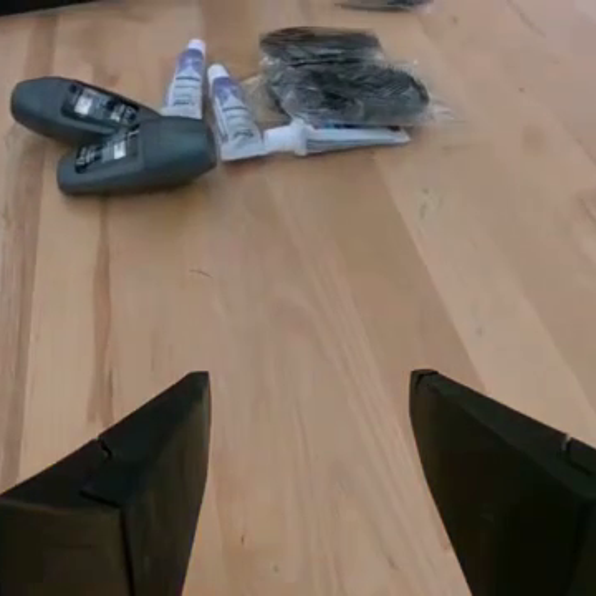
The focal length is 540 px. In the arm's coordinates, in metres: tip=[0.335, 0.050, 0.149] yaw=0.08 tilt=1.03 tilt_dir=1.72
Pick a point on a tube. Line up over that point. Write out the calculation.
Tube: pixel (239, 129)
Going straight down, the gripper lands at: (324, 567)
Offset right in the picture ≈ -0.039 m
Offset up in the picture ≈ 0.281 m
Picture right, in the arm's axes = (cos(yaw), sin(yaw)) = (cos(0.08), sin(0.08)) = (0.997, 0.080)
Picture up, in the arm's axes = (-sin(yaw), cos(yaw)) = (-0.080, 0.997)
Move = offset right × picture right + offset up × picture up = -0.039 × (0.997, 0.080) + 0.281 × (-0.080, 0.997) = (-0.061, 0.277) m
New position = tip + move = (0.335, 0.050) + (-0.061, 0.277) = (0.274, 0.327) m
Distance to move = √((-0.061)² + 0.277²) = 0.284 m
Lined up already (within 0.02 m)? 0.284 ≥ 0.02, so no
